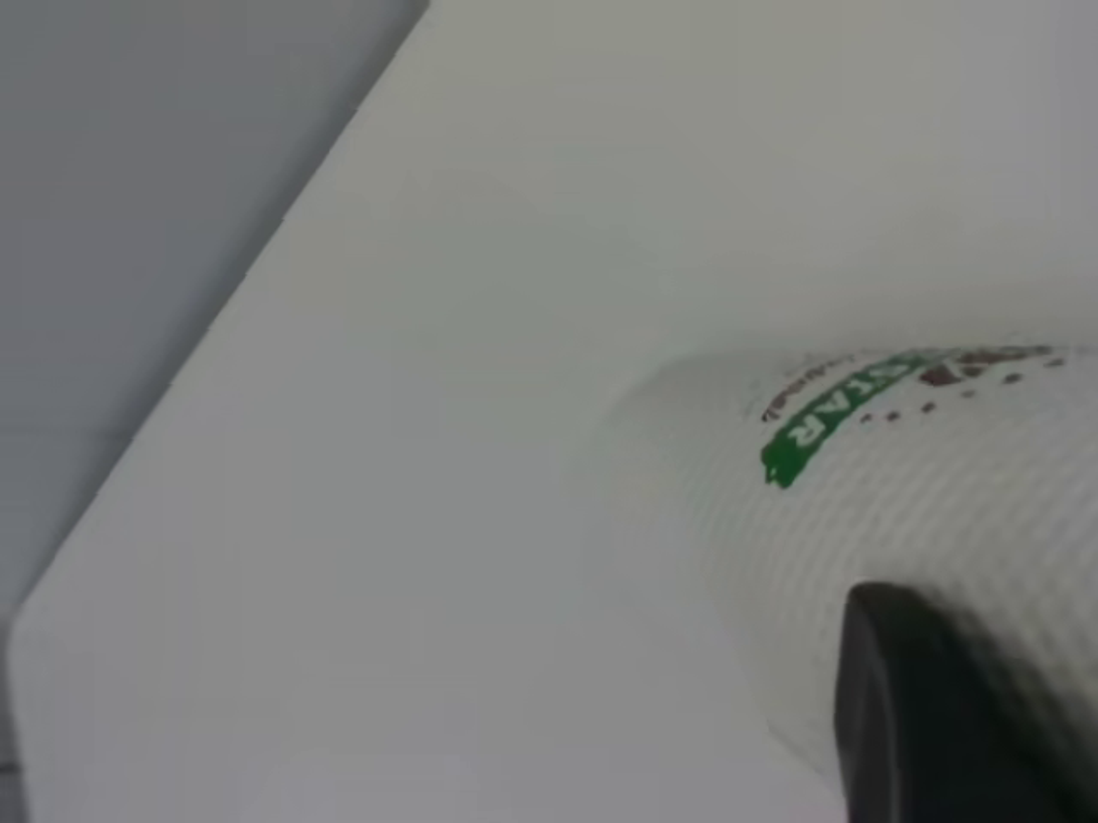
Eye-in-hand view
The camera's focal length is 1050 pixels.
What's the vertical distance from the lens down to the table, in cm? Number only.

20.9

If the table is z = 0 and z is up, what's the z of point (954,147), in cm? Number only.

0.0

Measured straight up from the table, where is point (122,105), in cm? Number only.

6.1

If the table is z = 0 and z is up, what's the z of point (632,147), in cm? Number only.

0.0

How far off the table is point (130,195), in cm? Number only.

4.5

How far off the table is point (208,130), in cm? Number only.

3.0

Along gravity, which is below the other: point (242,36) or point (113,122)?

point (242,36)

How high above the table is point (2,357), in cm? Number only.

6.1

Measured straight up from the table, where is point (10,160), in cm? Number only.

8.7

